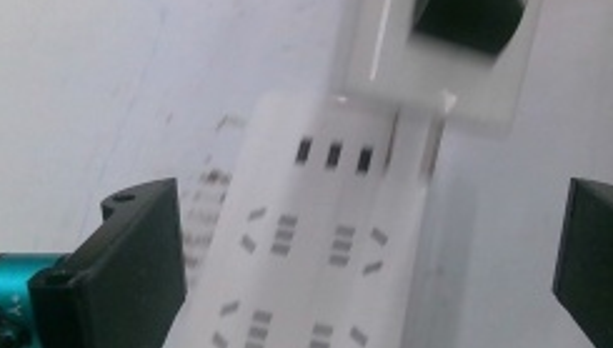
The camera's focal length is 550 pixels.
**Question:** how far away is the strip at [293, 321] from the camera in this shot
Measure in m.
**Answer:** 0.214 m.

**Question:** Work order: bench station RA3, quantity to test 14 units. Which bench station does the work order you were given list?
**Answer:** The work order lists bench station RA3.

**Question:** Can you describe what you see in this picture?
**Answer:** Between two dark gripper fingers, a white block with a black patch and two prongs is above a white strip with dark slots, all over a pale surface, with part of a teal object at the left.

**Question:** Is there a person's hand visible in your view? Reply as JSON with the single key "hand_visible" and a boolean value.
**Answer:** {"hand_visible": false}

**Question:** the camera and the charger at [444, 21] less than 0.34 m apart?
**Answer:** Yep.

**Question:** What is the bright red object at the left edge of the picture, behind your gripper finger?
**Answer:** It's teal, not red.

